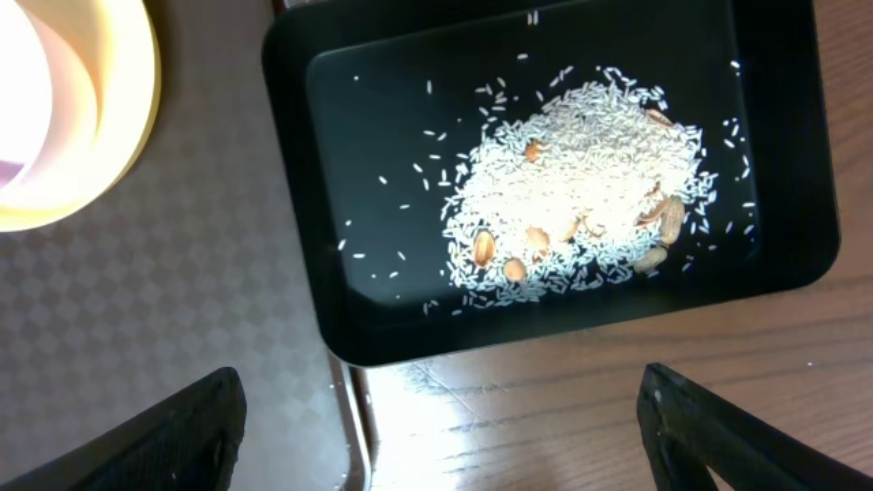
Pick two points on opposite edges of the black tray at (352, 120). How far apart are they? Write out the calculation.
Physical span: about 27.4 cm
Edges: (292, 193), (823, 104)
Span in pixels = sqrt((823 - 292)^2 + (193 - 104)^2) = 538 px
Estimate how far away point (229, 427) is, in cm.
9.4
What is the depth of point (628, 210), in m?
0.26
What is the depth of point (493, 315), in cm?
26.4
